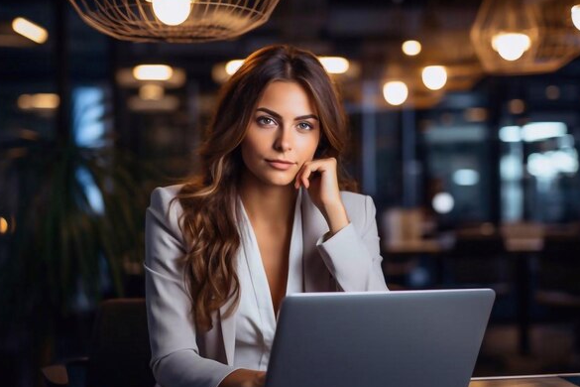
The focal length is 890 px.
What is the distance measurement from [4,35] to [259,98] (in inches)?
192

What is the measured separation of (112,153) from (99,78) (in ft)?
11.8

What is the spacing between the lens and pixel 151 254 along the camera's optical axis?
232 cm

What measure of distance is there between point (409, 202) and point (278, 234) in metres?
8.18

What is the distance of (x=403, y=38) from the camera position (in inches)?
398

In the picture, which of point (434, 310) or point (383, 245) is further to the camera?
point (383, 245)

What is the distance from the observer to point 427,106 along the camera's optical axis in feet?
35.0

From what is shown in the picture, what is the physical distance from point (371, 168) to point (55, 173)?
6.51 m

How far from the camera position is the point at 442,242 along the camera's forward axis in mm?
8534

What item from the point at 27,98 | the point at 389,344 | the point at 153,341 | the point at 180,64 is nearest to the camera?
the point at 389,344

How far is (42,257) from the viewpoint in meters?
4.33

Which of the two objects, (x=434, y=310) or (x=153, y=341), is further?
(x=153, y=341)

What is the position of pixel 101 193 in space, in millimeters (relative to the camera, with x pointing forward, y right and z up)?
(4449, -942, -2)

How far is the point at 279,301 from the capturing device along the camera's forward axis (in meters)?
2.40

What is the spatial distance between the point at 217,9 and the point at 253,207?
0.78m

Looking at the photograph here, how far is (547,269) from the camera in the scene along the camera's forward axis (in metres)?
7.27

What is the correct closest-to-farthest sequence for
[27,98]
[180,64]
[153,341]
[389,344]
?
[389,344] → [153,341] → [27,98] → [180,64]

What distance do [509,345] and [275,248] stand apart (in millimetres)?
6022

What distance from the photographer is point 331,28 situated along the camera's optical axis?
9.91m

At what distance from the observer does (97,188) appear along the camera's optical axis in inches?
176

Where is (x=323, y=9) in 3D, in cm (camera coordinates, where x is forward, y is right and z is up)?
(980, 37, 203)

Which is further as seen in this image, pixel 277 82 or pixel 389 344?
pixel 277 82

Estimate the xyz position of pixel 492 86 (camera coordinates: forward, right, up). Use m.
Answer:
(10.49, 2.39, 1.26)
